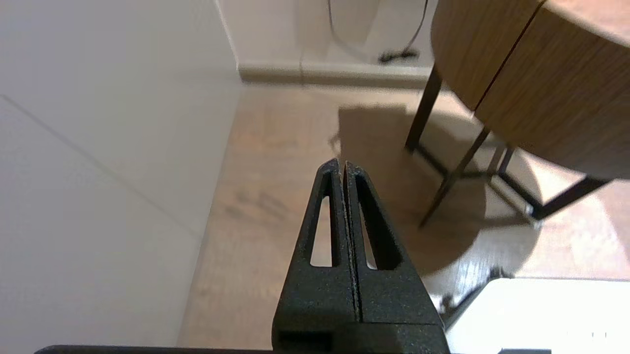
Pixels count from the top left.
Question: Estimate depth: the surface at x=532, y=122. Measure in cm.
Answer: Approximately 34.4 centimetres.

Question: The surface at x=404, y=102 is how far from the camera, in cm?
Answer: It's roughly 104.8 centimetres from the lens.

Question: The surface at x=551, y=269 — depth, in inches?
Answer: Its depth is about 30.5 inches.

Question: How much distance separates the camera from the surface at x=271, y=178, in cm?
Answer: About 96.2 centimetres from the camera.

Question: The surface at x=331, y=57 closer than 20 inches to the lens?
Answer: no

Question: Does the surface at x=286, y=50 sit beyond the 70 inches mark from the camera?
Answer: no

